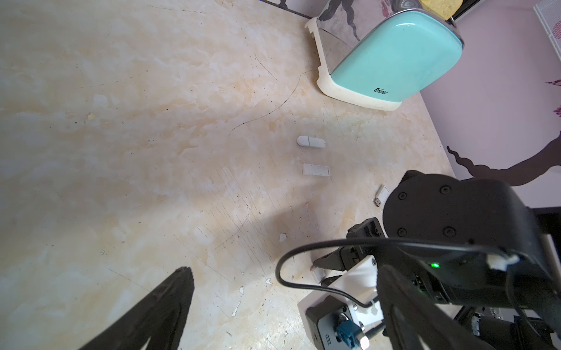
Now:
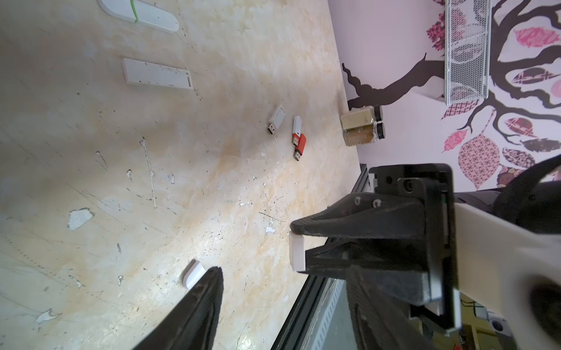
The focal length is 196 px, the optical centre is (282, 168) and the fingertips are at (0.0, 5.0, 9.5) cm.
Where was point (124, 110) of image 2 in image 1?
[300, 187]
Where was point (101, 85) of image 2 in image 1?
[294, 176]
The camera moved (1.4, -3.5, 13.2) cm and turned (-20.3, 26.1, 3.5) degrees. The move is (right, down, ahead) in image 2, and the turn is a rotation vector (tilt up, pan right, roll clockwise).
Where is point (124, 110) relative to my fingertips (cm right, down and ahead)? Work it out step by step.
Match in image 1: (300, 187)
Lens distortion: small
With the camera's turn undone = (300, 187) rotated by (20.3, -26.1, -3.5) degrees = (204, 116)
Parallax in x = 204 - 124 = 80 px
Pixels from centre = 204 - 282 = -78 px
Depth = (focal length · move right - pixels from centre · move ahead) / parallax = (196 · 1.4 - (-78) · 13.2) / 80 = (274.4 - (-1029.6)) / 80 = 1304 / 80 = 16.3 cm
Right of the camera ≈ -13.2 cm
Down from the camera ≈ -4.4 cm
From the fingertips = (right, down, depth) - fingertips = (-13.2, -4.4, 16.3) - (0.0, 5.0, 9.5) = (-13.2, -9.4, 6.8) cm
Would the fingertips close on that exact spot? no
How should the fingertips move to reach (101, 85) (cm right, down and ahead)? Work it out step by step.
Match in image 1: (294, 176)
Lens distortion: small
With the camera's turn undone = (294, 176) rotated by (20.3, -26.1, -3.5) degrees = (196, 103)
Parallax in x = 196 - 101 = 95 px
Pixels from centre = 196 - 282 = -86 px
Depth = (focal length · move right - pixels from centre · move ahead) / parallax = (196 · 1.4 - (-86) · 13.2) / 95 = (274.4 - (-1135.2)) / 95 = 1409.6 / 95 = 14.8 cm
Right of the camera ≈ -13.7 cm
Down from the camera ≈ -5.8 cm
From the fingertips = (right, down, depth) - fingertips = (-13.7, -5.8, 14.8) - (0.0, 5.0, 9.5) = (-13.7, -10.8, 5.3) cm
Would the fingertips close on that exact spot? no
